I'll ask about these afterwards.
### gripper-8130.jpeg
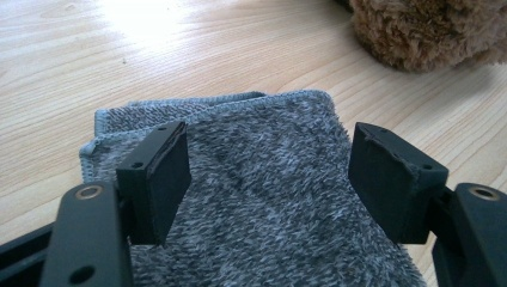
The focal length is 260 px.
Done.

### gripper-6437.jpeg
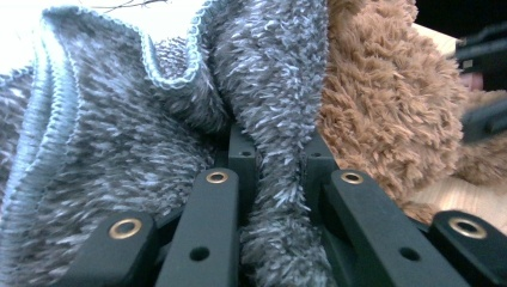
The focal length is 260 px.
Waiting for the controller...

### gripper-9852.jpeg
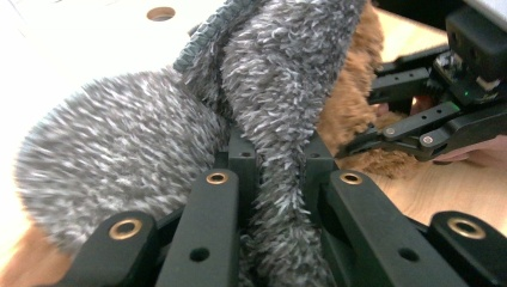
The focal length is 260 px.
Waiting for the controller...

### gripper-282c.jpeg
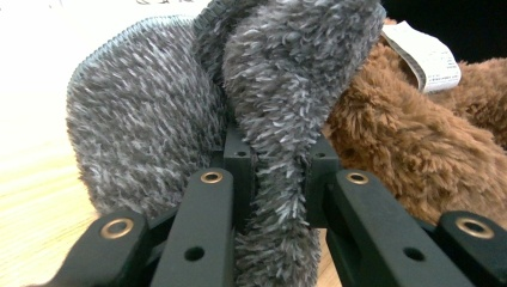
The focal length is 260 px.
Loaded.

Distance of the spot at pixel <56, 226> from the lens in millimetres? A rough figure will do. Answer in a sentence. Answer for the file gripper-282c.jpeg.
The camera is 165 mm from the spot at pixel <56, 226>.
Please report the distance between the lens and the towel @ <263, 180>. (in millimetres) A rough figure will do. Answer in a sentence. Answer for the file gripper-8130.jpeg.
It's roughly 137 mm from the lens.
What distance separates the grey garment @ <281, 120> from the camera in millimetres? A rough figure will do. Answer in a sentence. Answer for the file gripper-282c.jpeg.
Its depth is about 88 mm.
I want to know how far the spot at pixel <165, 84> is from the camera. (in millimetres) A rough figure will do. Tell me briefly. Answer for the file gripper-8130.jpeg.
Depth: 189 mm.
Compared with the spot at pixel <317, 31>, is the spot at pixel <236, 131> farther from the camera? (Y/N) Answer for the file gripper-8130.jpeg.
N
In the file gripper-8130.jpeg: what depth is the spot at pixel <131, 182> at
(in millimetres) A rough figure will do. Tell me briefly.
Depth: 70 mm.
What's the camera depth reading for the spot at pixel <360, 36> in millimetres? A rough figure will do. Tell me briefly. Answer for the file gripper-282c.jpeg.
About 91 mm from the camera.
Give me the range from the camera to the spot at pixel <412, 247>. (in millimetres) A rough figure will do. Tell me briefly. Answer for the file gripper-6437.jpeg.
Estimated at 52 mm.
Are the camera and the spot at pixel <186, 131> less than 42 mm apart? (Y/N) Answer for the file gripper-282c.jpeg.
N
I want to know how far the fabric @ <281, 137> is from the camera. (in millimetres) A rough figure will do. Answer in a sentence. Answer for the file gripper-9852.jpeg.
It's roughly 87 mm from the lens.
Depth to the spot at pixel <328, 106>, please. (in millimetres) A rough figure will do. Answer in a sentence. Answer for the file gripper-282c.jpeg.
Its depth is about 96 mm.
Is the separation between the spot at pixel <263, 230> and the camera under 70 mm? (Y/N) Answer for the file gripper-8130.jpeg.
N
